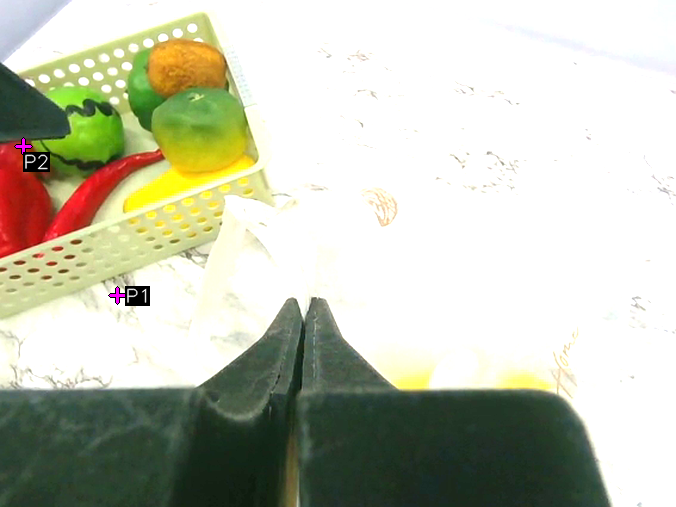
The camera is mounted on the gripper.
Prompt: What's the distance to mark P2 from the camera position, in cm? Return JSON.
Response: {"estimate_cm": 41.8}

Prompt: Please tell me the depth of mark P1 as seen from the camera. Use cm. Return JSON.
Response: {"estimate_cm": 40.2}

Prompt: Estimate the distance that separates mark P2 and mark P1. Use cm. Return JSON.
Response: {"estimate_cm": 16.7}

